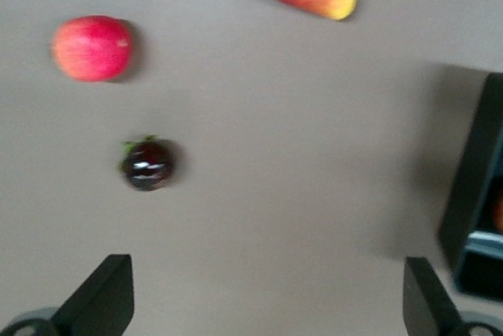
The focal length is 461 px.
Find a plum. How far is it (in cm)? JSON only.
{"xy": [147, 164], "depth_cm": 52.0}
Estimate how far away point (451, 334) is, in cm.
11.0
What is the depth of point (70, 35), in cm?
47.9
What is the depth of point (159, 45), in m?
0.543
